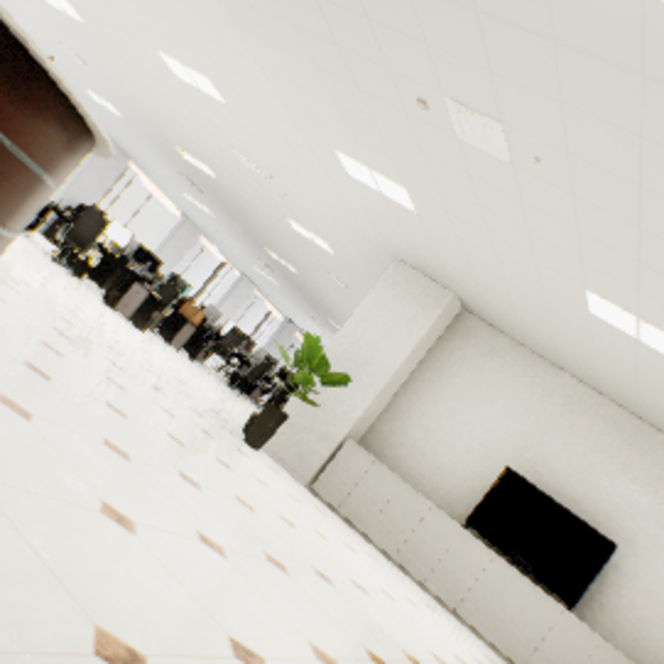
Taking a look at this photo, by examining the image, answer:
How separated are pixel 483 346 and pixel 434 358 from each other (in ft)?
2.08

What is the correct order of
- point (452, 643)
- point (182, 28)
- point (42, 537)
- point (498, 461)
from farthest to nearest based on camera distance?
1. point (498, 461)
2. point (182, 28)
3. point (452, 643)
4. point (42, 537)

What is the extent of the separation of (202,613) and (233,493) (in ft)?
8.80

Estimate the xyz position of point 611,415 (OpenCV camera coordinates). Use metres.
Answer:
(3.21, 0.97, 8.97)

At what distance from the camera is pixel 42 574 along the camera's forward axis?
80.1 inches

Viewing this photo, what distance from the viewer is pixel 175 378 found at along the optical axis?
10126 mm

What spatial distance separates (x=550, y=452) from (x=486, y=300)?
1912 mm

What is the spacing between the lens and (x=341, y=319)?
19.5 meters

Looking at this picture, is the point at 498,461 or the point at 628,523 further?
the point at 498,461

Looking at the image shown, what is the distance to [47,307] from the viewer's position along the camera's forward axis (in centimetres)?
726

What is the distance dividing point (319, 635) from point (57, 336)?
351cm

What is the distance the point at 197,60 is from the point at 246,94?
2.37 ft

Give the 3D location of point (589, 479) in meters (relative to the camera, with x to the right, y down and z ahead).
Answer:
(2.90, 1.67, 8.79)

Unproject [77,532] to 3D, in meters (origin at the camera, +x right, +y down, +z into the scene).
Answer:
(-0.81, 0.64, 2.49)

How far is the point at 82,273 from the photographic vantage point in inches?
573

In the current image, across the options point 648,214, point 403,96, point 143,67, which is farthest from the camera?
point 143,67

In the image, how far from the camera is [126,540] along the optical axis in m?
2.77

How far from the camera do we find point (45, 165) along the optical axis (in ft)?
9.97

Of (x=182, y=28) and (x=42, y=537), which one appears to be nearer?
(x=42, y=537)

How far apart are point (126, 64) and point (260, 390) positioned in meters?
9.58

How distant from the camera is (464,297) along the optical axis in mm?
9588

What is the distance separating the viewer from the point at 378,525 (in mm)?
8877

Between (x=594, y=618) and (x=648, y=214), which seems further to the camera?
(x=594, y=618)
